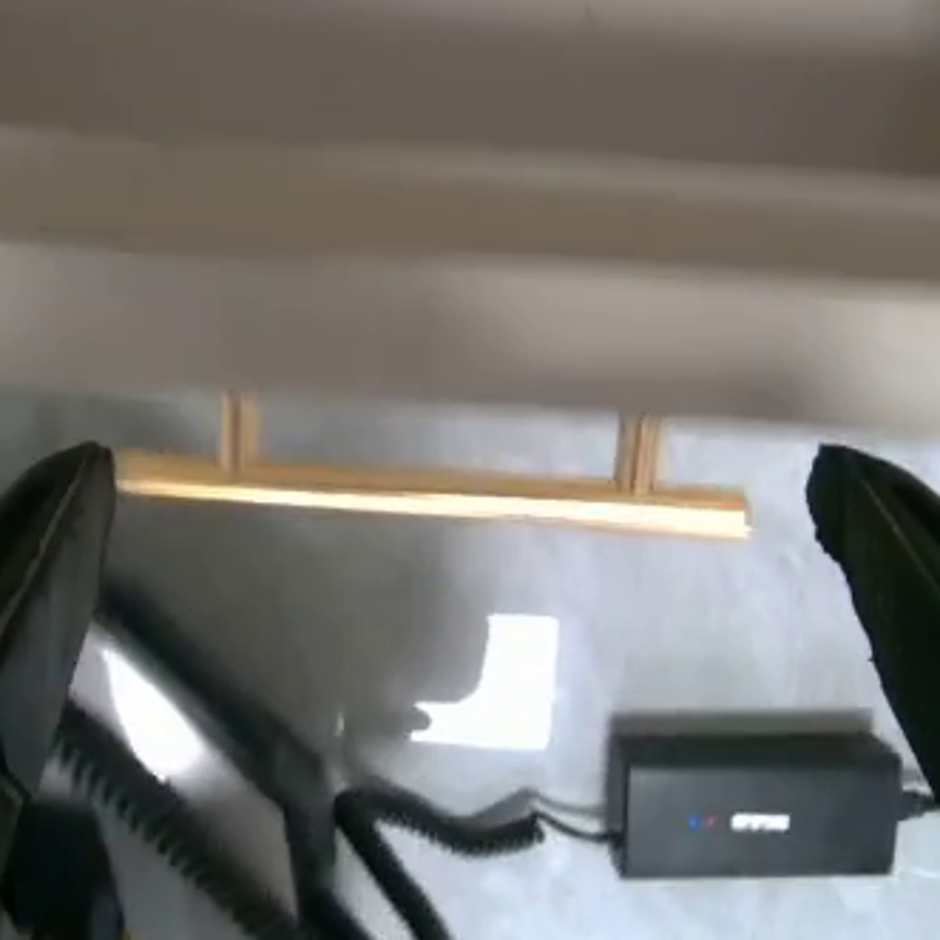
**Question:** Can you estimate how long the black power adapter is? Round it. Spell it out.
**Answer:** Twenty-three centimetres

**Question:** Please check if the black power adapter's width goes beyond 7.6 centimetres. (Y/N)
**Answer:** Y

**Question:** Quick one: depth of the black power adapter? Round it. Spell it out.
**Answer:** Seventy-one centimetres

